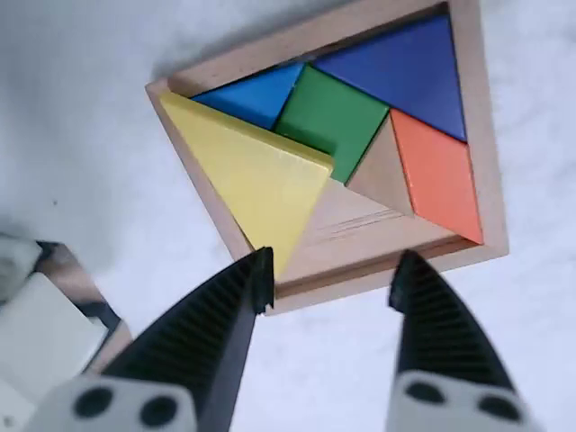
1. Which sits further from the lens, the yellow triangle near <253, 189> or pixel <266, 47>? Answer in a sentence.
Between the yellow triangle near <253, 189> and pixel <266, 47>, the one that lies farther from the camera is the yellow triangle near <253, 189>.
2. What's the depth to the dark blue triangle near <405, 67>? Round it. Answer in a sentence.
Measured from the camera, the dark blue triangle near <405, 67> is 15cm away.
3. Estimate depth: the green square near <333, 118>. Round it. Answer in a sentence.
Relative to the camera, the green square near <333, 118> sits at a depth of 16cm.
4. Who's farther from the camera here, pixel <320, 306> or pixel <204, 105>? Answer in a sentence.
Looking at pixel <320, 306> and pixel <204, 105>, the one further back is pixel <320, 306>.
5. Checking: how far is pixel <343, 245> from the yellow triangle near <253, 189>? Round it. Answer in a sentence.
Going straight from pixel <343, 245> to the yellow triangle near <253, 189> covers 5cm.
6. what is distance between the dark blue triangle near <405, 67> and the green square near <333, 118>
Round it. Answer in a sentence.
In the real scene, the dark blue triangle near <405, 67> and the green square near <333, 118> are separated by 3cm, point to point.
